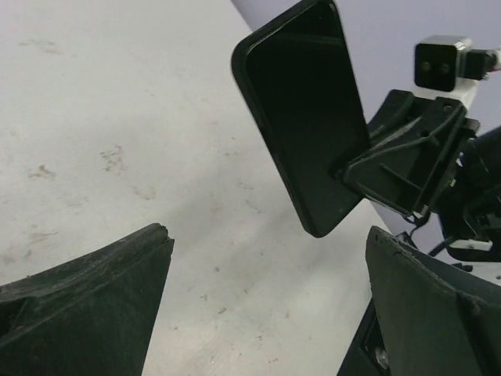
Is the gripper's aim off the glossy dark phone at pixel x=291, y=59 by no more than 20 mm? no
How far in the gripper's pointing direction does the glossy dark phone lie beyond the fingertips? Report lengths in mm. 83 mm
